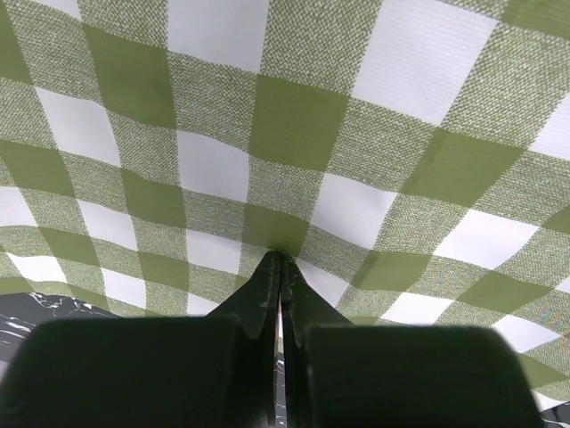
Prompt: At what distance from the camera does the spot at (125,110) appear?
A. 110 mm
B. 68 mm
C. 42 mm
Response: A. 110 mm

Prompt: Less than 71 mm from the camera: is that where the spot at (106,138) is?
A. Yes
B. No
Response: B. No

Prompt: Am I right that the spot at (52,267) is closer to the camera than the spot at (475,138), or not?
A. Yes
B. No
Response: B. No

Prompt: Tell me the distance between the spot at (52,267) and the spot at (125,110).
A. 193 mm
B. 321 mm
C. 69 mm
D. 116 mm
Response: D. 116 mm

Prompt: distance from camera to the spot at (75,218)?
A. 151 mm
B. 94 mm
Response: A. 151 mm

Prompt: So how far away from us is the spot at (61,153) in this picture?
A. 127 mm
B. 224 mm
Response: A. 127 mm

Prompt: What depth would a depth sensor at the camera report for the spot at (250,227)?
A. 133 mm
B. 66 mm
Response: A. 133 mm

Prompt: Checking: how far is the spot at (475,138) from the spot at (250,227)?
A. 46 mm
B. 80 mm
C. 26 mm
Response: B. 80 mm

